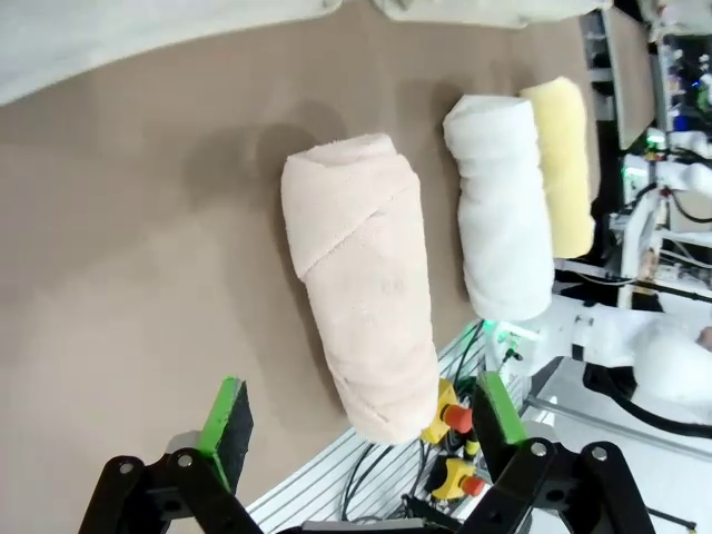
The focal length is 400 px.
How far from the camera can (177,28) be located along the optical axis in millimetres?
168

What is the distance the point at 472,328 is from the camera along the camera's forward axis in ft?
2.290

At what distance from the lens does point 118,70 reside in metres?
0.166

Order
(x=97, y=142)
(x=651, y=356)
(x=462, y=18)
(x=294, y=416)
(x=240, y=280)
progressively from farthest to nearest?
(x=651, y=356)
(x=462, y=18)
(x=294, y=416)
(x=240, y=280)
(x=97, y=142)

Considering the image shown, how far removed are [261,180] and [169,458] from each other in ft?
0.584

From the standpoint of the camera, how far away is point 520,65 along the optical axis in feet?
1.398

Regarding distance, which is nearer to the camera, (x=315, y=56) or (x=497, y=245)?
(x=315, y=56)

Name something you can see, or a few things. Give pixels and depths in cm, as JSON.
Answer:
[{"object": "cream towel", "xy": [362, 284], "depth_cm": 22.2}]

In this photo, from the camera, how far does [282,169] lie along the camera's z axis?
9.56 inches

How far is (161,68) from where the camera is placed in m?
0.181

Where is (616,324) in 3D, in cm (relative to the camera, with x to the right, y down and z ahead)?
(45.3, 8.9, 59.6)

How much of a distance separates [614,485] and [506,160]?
0.284 m

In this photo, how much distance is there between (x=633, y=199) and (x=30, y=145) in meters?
1.787

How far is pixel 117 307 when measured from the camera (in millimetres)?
188

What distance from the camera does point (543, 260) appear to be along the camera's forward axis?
1.134ft

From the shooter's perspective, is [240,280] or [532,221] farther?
[532,221]

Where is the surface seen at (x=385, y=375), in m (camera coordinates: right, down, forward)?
(0.019, 0.064, 0.247)

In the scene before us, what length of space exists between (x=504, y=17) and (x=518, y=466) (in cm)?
42.7
